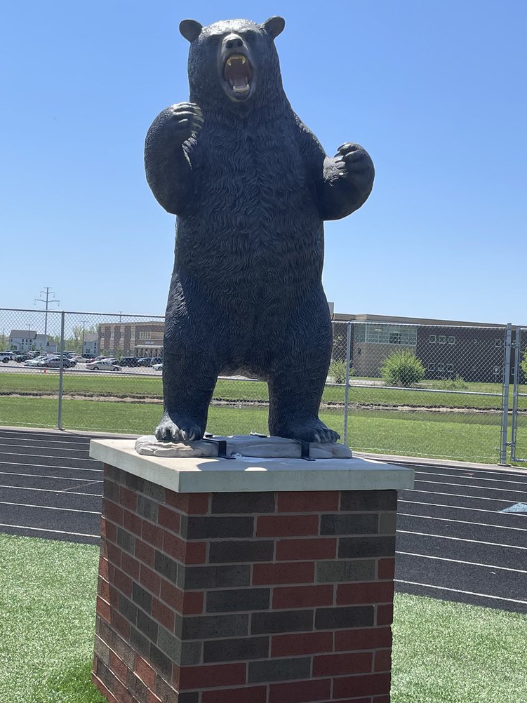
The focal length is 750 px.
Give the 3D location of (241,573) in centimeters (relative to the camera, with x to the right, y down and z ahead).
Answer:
(-8, 74, 248)

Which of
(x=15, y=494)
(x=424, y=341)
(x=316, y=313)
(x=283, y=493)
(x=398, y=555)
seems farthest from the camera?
(x=424, y=341)

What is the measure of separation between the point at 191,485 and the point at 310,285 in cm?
105

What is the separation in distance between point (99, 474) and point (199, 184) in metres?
6.70

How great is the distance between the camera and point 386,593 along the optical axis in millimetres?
2681

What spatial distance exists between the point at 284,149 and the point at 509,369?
29.0ft

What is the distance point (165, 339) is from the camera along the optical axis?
302cm

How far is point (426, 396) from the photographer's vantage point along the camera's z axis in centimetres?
2411

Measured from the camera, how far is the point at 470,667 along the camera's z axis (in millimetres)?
3571

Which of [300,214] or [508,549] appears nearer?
[300,214]

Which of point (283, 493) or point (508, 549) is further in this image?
point (508, 549)

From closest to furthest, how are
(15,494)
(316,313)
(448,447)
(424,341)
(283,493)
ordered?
(283,493)
(316,313)
(15,494)
(448,447)
(424,341)

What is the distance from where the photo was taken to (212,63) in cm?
294

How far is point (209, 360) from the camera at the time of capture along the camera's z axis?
9.76 feet

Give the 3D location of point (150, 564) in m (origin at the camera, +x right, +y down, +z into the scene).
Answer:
(-0.41, 0.78, 2.70)

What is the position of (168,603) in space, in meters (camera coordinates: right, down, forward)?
(-0.32, 0.86, 2.52)

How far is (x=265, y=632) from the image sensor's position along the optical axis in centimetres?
250

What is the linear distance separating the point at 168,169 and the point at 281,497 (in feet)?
4.17

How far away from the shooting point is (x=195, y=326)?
295 centimetres

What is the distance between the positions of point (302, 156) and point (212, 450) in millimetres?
1229

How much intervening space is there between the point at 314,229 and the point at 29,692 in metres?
2.24

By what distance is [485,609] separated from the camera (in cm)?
459

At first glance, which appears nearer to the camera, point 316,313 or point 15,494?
point 316,313
